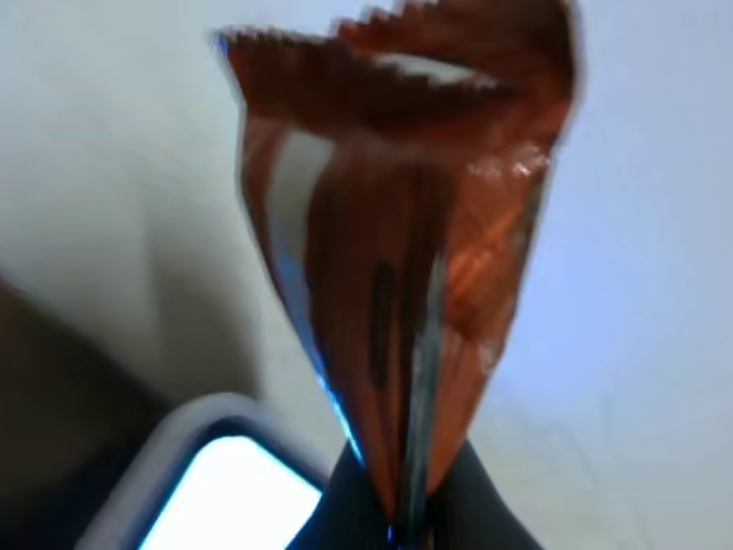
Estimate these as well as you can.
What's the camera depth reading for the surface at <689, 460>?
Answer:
Maybe 0.22 m.
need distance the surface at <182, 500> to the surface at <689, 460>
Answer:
Around 0.22 m, point to point.
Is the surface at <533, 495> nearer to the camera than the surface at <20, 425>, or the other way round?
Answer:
The surface at <20, 425> is closest.
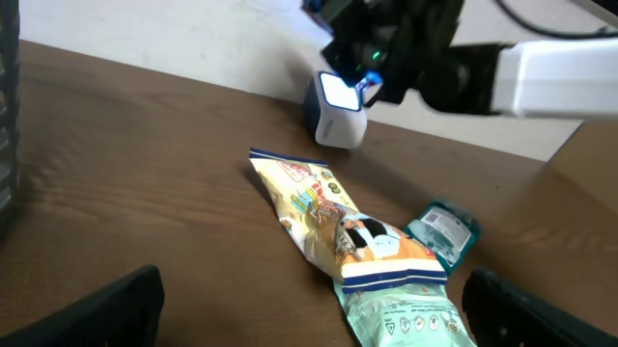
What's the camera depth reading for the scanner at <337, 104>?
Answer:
Maybe 0.50 m.
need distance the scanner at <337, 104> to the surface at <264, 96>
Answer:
Around 0.16 m, point to point.
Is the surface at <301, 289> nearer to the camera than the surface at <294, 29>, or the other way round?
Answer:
The surface at <301, 289> is closest.
